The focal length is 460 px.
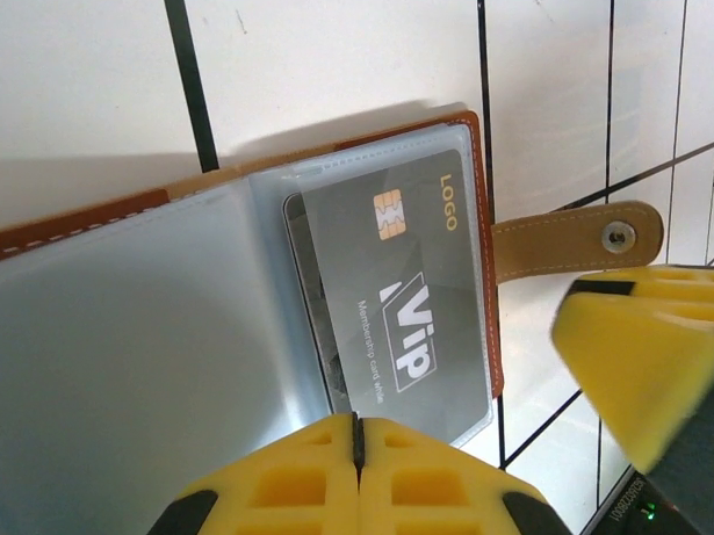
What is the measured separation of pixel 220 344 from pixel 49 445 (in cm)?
3.4

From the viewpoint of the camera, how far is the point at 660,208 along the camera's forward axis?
283mm

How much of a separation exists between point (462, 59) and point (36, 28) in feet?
0.367

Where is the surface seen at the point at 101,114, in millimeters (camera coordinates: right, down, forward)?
(-45, -27, 81)

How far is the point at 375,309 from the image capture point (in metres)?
0.115

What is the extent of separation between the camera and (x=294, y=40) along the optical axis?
0.341 ft

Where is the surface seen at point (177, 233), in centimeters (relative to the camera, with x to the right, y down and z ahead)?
(-3.5, -0.6, 8.8)

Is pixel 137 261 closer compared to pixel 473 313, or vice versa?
pixel 137 261

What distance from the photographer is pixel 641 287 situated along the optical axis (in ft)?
0.409

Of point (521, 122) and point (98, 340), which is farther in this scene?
point (521, 122)

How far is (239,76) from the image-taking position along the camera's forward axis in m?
0.097

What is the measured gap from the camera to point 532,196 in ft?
0.593

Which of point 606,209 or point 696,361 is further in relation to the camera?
point 606,209

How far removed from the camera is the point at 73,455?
3.13 inches

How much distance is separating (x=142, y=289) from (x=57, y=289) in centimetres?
1.4

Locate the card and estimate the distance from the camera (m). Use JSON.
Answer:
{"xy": [402, 282], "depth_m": 0.120}

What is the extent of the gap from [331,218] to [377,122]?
37 mm

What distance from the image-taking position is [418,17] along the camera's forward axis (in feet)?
0.420

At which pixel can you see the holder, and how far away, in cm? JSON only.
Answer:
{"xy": [123, 340], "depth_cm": 8.3}
